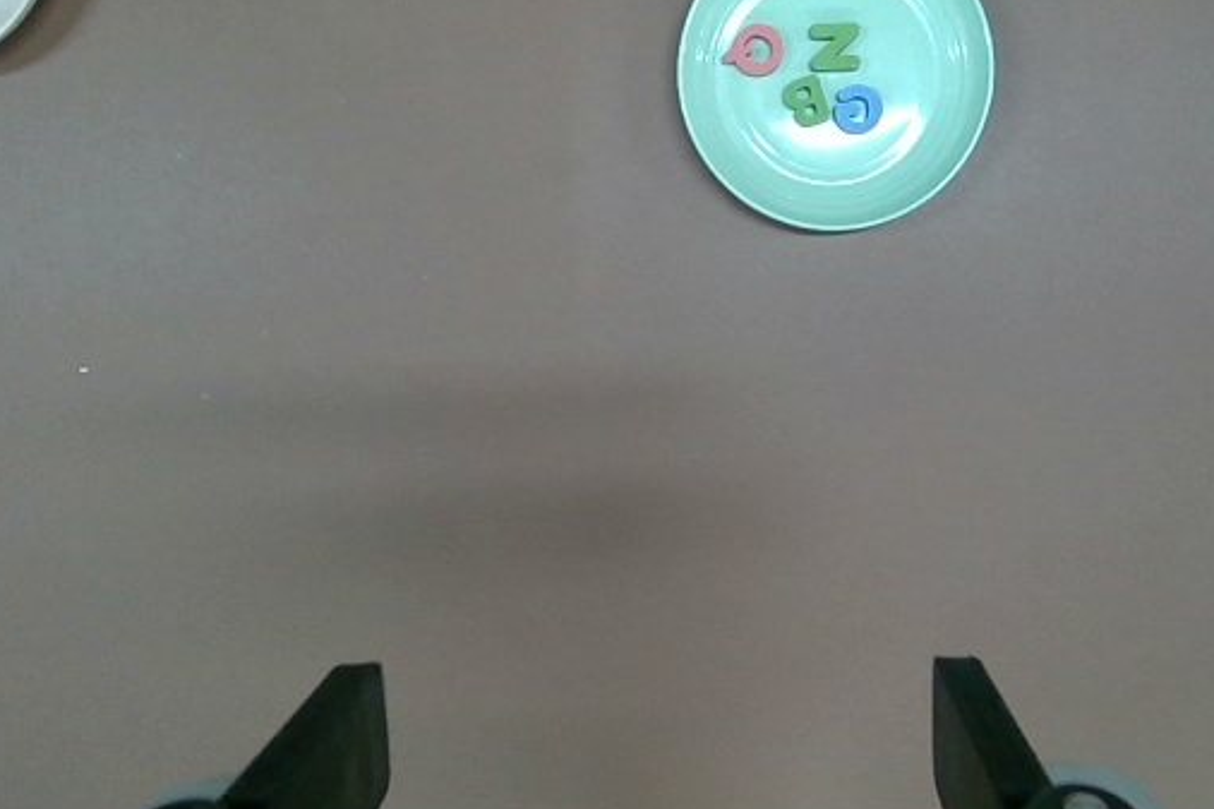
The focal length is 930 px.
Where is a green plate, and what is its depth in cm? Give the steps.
Position in the image: (836, 51)
Edges: (677, 70), (992, 70)
Span in pixels = 992 - 677 = 315 px
True span ≈ 19.8 cm
Depth = focal length · true span / span in pixels = 930 · 19.8 / 315 = 58.5 cm
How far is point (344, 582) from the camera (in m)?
0.643
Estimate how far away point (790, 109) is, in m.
0.603
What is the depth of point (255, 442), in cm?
63.7
